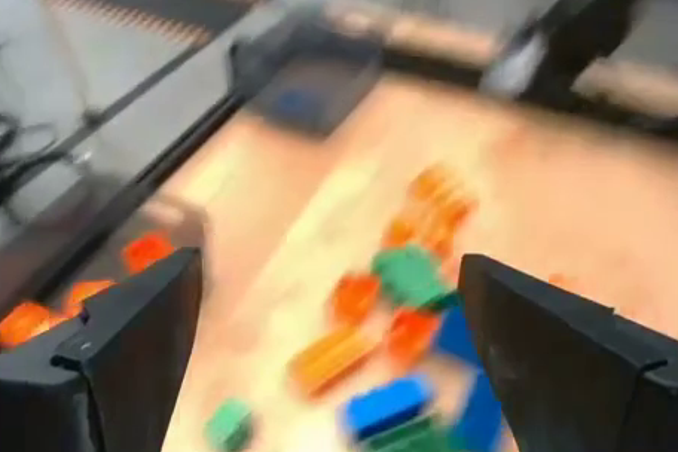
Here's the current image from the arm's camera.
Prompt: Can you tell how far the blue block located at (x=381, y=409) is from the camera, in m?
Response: 0.343 metres.

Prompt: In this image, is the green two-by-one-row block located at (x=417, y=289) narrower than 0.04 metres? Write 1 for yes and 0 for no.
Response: 0

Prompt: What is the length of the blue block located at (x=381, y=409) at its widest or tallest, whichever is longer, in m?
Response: Best guess, 0.068 metres.

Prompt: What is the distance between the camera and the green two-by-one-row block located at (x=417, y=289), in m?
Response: 0.411 metres or so.

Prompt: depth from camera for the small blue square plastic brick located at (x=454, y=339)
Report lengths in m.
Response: It's about 0.391 metres away.

